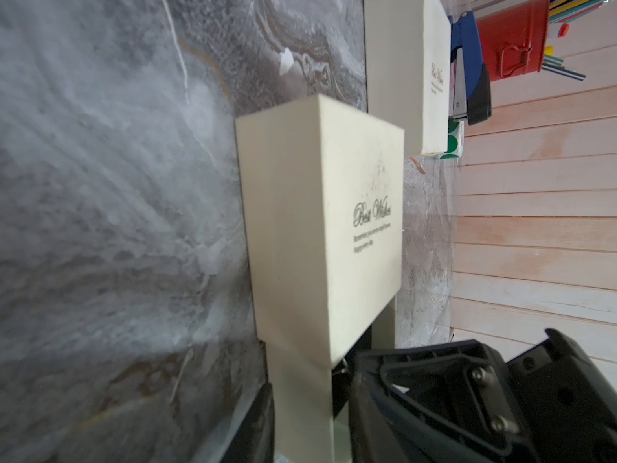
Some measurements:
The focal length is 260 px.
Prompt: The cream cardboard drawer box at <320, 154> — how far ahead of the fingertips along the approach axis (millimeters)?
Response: Approximately 13 millimeters

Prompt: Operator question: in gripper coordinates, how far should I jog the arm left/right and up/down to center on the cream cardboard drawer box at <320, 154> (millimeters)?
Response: Right: 2 millimeters and up: 75 millimeters

